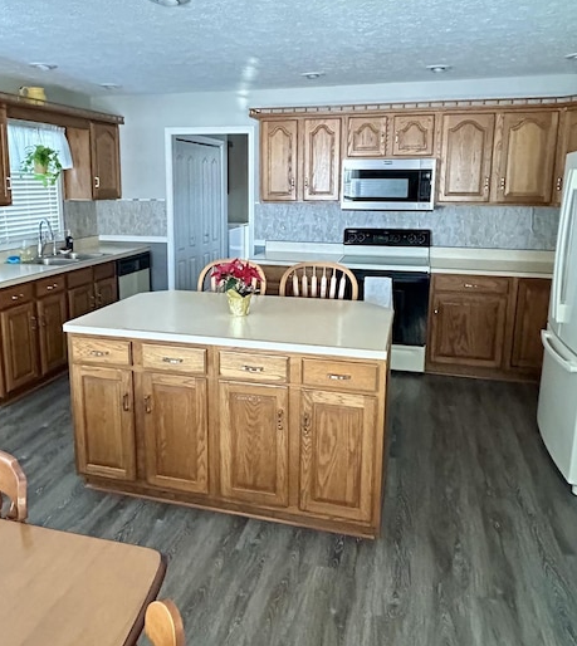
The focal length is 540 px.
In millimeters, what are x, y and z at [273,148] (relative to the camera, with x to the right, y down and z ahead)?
(-133, -1574, 4821)

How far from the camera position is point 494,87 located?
4413 millimetres

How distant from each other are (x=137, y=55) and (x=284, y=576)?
3.35 metres

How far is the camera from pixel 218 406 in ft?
8.32

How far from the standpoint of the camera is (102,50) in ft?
11.7

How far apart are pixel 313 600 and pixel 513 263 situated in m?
3.53

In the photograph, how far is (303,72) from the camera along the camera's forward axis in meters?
4.18

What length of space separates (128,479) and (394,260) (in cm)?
287

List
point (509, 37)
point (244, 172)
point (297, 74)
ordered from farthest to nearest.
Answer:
1. point (244, 172)
2. point (297, 74)
3. point (509, 37)

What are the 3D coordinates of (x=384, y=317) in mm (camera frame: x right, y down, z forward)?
(494, -33, 2787)

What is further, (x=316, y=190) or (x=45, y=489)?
(x=316, y=190)

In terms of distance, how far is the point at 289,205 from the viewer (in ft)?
17.1

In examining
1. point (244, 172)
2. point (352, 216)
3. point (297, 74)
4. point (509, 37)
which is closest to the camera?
point (509, 37)

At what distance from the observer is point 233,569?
2.33 m

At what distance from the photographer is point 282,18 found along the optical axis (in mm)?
2812

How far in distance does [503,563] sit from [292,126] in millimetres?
3748

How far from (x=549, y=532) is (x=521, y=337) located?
207 centimetres

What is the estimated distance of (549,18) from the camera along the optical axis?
2.75m

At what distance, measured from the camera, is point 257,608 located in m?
2.12

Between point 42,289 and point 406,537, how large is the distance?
319 centimetres

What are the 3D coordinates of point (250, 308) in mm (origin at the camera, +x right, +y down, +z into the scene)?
(-202, -83, 2945)

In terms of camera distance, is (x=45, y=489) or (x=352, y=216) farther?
(x=352, y=216)

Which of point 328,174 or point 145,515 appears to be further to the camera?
point 328,174
